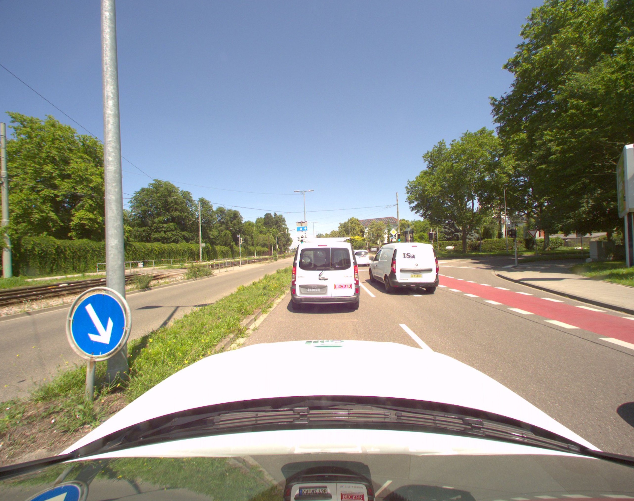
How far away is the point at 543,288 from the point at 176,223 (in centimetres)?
4852

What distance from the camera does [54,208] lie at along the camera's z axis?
24229 mm

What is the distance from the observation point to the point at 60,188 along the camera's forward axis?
868 inches

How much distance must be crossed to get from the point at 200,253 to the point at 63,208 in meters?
17.8

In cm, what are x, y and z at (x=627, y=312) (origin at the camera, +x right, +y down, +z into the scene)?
(721, 142, 547)

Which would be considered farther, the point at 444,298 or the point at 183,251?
the point at 183,251

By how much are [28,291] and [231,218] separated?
191 feet

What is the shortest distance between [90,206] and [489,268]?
120 feet

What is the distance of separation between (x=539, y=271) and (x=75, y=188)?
37.7 meters

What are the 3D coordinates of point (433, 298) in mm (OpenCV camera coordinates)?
(3616, 1464, 7385)

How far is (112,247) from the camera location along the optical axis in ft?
82.1

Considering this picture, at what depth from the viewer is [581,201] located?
15162 millimetres

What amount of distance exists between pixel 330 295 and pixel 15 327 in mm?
7389

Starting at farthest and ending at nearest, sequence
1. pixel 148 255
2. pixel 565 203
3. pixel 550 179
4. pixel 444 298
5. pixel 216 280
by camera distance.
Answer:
pixel 148 255, pixel 550 179, pixel 565 203, pixel 216 280, pixel 444 298

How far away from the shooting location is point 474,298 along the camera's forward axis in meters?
7.15

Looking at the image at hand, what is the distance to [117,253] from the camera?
2565 centimetres

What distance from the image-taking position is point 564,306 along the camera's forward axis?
6.08 m

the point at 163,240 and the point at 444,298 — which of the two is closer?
the point at 444,298

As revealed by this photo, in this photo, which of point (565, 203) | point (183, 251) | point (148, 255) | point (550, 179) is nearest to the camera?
point (565, 203)

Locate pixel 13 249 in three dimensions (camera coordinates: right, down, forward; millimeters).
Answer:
(-20943, -49, 16965)

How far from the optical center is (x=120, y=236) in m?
26.2

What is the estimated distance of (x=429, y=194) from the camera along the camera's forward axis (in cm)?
3641

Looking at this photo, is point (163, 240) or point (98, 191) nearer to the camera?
point (98, 191)
